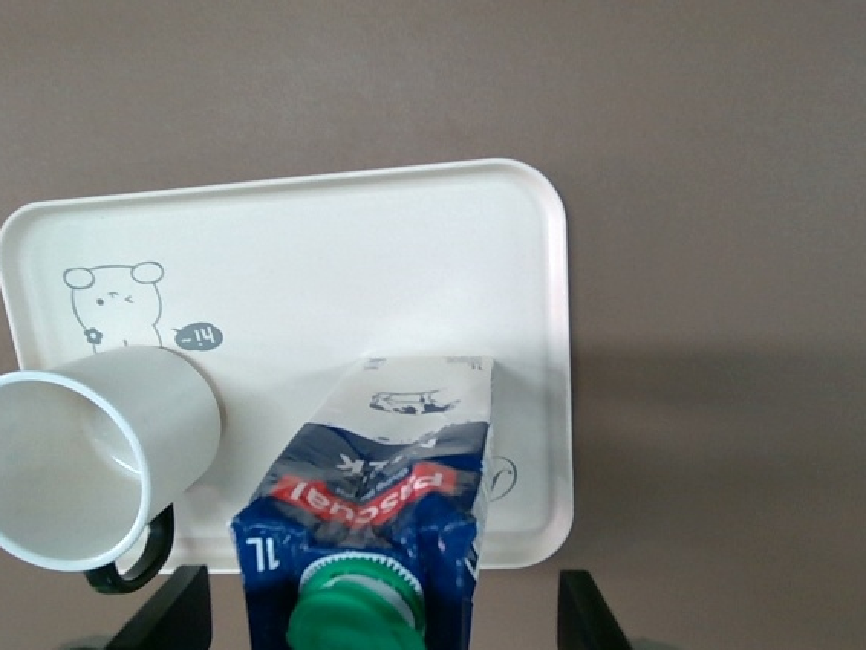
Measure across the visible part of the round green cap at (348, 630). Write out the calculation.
Real span ≈ 3.1 cm
Endpoints: (287, 636), (423, 623)
Apparent span = √((423 - 287)² + (636 - 623)²) = 137 px
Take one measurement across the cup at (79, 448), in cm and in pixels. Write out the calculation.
Real span ≈ 11.0 cm
Endpoints: (27, 560), (126, 348)
Apparent span = √((126 - 27)² + (560 - 348)²) = 234 px
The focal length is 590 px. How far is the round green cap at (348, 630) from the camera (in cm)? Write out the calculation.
Depth = focal length × real span / apparent span = 590 × 3.1 / 137 = 13.4 cm
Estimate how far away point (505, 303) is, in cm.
31.1
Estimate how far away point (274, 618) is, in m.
0.140
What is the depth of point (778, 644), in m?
0.341
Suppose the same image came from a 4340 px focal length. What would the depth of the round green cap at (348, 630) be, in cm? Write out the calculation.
Depth = focal length × real span / apparent span = 4340 × 3.1 / 137 = 98.2 cm
